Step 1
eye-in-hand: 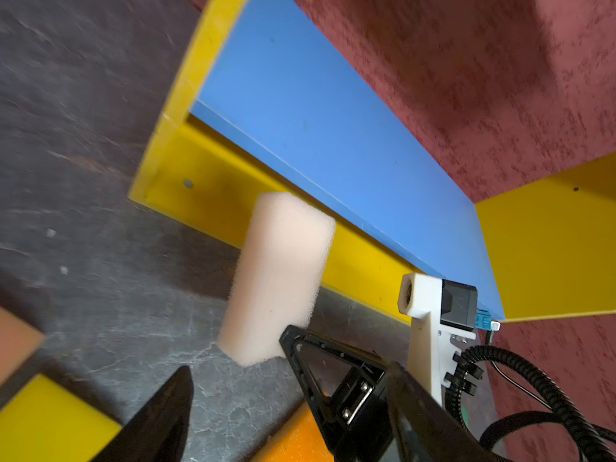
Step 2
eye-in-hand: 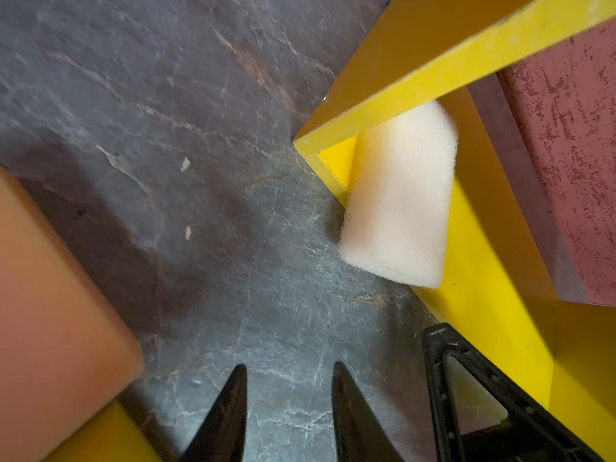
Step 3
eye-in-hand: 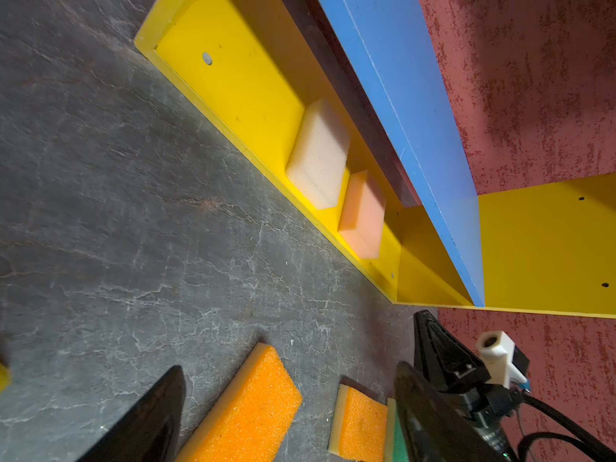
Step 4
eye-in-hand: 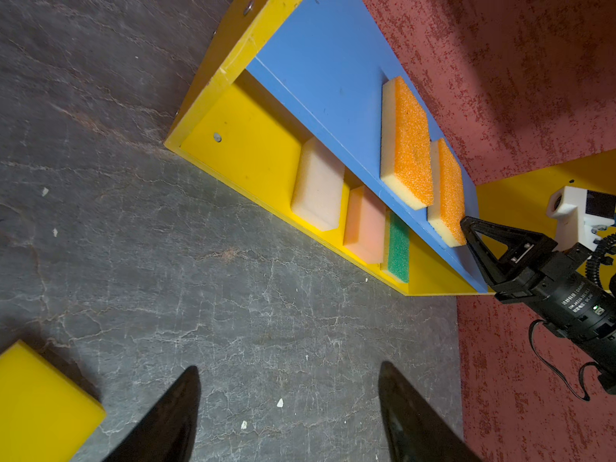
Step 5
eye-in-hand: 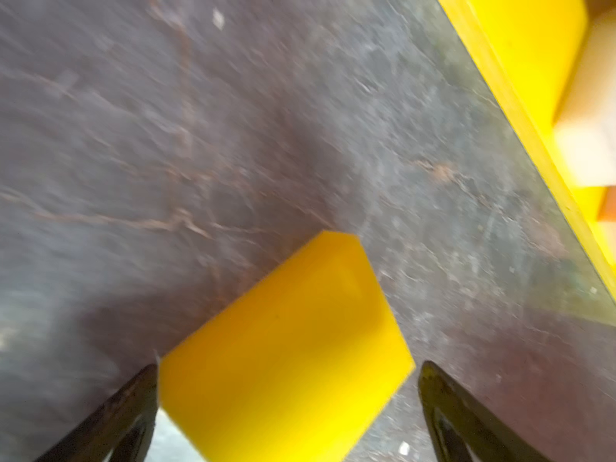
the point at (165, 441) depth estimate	96 millimetres
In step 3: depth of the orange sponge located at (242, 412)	204 millimetres
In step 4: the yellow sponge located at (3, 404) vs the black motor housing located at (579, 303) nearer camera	the yellow sponge
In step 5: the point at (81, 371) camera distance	82 millimetres
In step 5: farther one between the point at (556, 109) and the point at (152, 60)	the point at (556, 109)
